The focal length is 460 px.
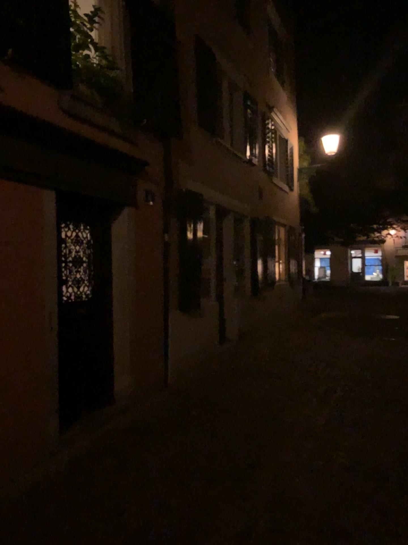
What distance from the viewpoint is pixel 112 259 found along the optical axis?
4520mm

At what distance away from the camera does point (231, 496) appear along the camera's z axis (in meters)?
2.96

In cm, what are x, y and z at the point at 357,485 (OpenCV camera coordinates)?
(101, 144, 301)

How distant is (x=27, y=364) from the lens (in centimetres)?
330

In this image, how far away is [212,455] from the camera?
3537 millimetres

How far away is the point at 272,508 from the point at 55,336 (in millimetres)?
1995

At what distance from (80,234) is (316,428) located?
2.73 metres

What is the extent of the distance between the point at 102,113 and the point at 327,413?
3.49 m

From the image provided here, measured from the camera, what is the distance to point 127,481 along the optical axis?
10.4ft

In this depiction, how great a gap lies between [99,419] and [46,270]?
155 cm

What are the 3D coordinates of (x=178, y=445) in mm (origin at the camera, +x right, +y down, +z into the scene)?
(-201, 1454, 3730)

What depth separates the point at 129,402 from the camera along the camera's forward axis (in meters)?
4.66

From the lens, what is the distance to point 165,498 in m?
2.95

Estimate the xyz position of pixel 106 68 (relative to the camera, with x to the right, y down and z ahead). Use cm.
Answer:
(-87, -178, 411)

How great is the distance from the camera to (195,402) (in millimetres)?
4734

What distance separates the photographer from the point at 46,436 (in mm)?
3467
